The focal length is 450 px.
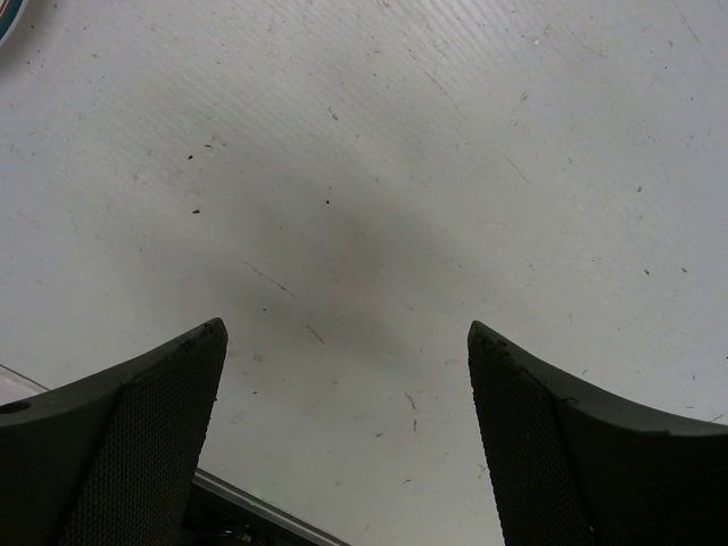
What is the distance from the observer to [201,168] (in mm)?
223

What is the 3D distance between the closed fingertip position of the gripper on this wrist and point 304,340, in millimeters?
126

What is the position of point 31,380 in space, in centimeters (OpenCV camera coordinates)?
(-21.1, 6.4, 27.9)

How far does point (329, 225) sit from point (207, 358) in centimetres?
12.2

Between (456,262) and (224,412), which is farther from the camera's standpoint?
(224,412)

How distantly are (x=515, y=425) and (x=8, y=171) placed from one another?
25.9 cm

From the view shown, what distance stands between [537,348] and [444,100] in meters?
0.161

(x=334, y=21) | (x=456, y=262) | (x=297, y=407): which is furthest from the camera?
(x=297, y=407)

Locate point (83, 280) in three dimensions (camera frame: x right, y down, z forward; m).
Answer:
(-0.158, 0.000, 0.248)

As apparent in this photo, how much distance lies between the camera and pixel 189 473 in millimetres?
120

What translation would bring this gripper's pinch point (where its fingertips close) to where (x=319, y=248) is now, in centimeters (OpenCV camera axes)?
(-1.8, -3.4, 9.4)

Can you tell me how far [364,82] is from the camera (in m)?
0.207

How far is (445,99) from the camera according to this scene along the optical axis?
211 millimetres

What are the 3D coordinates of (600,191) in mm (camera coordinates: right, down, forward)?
(124, -47, 233)

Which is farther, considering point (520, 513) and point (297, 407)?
point (297, 407)

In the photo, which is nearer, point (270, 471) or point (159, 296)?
point (159, 296)

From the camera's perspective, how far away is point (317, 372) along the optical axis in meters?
0.281

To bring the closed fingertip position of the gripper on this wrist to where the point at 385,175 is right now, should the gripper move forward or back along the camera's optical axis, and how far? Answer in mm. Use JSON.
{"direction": "forward", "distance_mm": 77}

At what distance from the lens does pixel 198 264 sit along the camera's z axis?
246 mm

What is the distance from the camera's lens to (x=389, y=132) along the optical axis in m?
0.217

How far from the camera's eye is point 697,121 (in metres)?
0.218

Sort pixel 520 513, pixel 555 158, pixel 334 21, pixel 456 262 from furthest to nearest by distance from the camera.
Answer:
pixel 456 262, pixel 555 158, pixel 334 21, pixel 520 513

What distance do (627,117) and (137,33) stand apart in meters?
0.233

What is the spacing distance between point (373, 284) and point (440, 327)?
50mm

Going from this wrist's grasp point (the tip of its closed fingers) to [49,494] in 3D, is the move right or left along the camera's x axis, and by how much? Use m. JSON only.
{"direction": "left", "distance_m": 0.041}

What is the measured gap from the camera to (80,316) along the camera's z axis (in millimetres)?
259

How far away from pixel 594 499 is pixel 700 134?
230mm
